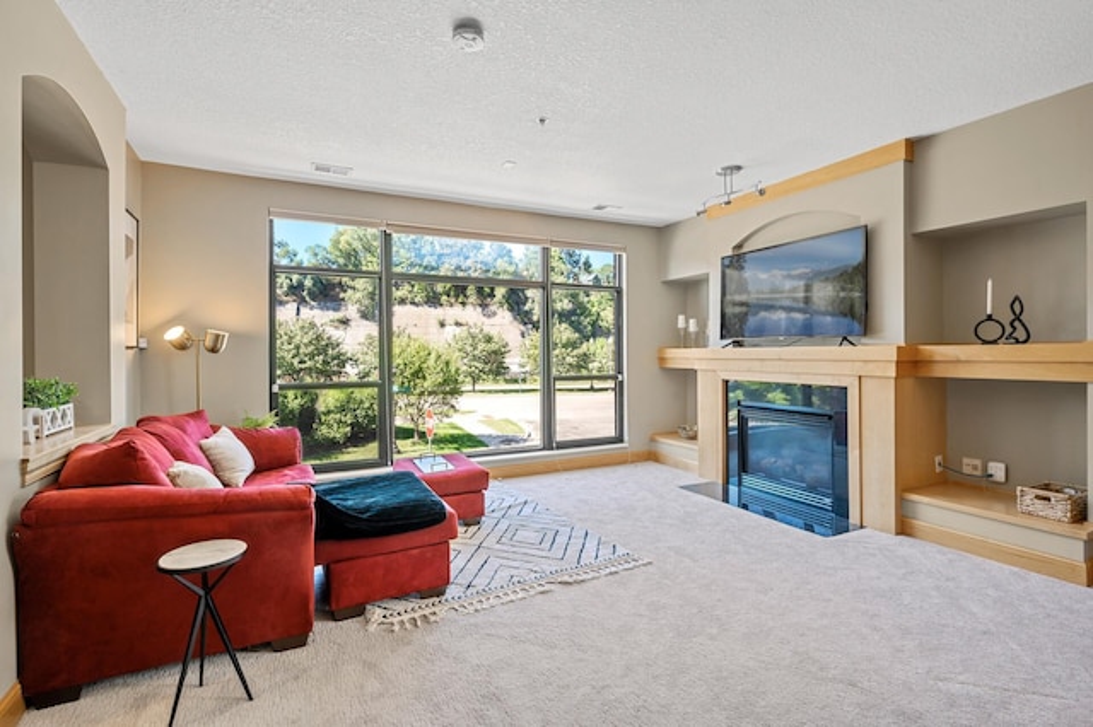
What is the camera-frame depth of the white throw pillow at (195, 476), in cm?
254.3
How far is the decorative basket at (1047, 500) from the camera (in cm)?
318.2
